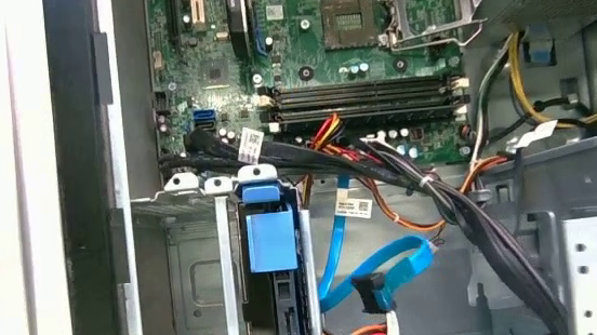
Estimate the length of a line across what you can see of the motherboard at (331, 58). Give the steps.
Real size ≈ 24.2 cm
Edges: (151, 58), (460, 58)
Size in the image = 460 − 151 = 309 px
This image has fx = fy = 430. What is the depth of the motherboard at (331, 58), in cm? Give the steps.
Distance = focal length × real size ÷ size in the image = 430 × 24.2 ÷ 309 = 33.7 cm
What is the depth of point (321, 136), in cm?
27.4
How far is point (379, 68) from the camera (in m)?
0.339
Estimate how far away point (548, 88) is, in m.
0.351
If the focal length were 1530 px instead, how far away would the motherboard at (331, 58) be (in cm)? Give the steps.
Distance = focal length × real size ÷ size in the image = 1530 × 24.2 ÷ 309 = 119.8 cm
